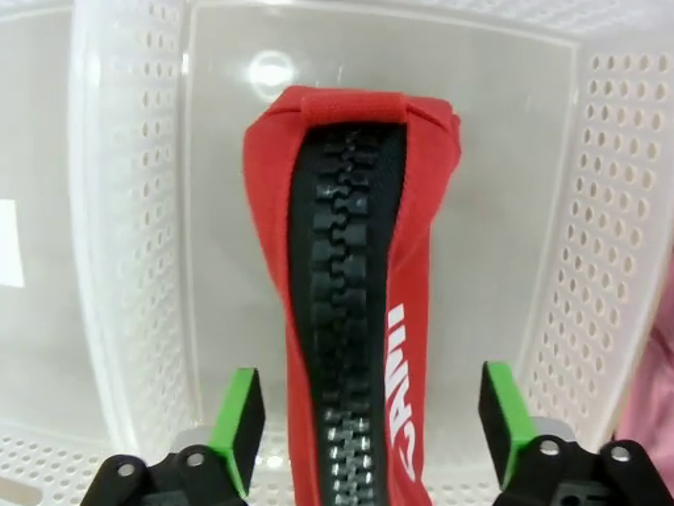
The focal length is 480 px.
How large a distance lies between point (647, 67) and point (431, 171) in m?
0.11

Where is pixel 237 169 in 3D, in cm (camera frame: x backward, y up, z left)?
(-21.6, 3.8, 4.6)

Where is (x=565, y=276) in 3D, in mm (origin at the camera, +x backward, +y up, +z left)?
(-212, -11, -110)

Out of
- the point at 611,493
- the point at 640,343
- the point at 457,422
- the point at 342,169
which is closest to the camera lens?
the point at 611,493

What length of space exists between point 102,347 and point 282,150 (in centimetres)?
10.1

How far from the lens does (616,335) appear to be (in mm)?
174

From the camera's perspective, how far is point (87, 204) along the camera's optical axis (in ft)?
0.47

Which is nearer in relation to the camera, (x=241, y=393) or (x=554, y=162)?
(x=241, y=393)

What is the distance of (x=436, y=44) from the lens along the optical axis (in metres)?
0.20

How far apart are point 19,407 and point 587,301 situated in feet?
1.12

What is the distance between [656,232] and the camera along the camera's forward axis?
156mm

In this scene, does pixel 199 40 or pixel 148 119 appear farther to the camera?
pixel 199 40

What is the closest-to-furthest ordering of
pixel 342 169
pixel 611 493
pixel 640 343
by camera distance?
1. pixel 611 493
2. pixel 342 169
3. pixel 640 343

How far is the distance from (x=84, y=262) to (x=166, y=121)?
77 mm

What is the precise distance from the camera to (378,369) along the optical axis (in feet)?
0.43

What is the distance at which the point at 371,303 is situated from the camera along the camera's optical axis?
0.12m

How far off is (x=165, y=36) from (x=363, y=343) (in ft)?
0.49

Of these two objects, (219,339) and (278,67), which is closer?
(278,67)

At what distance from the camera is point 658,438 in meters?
0.31

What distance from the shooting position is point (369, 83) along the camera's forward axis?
8.04 inches

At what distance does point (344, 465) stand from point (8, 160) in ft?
0.72

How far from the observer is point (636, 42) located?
15.4 centimetres

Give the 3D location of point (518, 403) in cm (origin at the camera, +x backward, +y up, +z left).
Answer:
(-11.5, -4.0, -4.7)
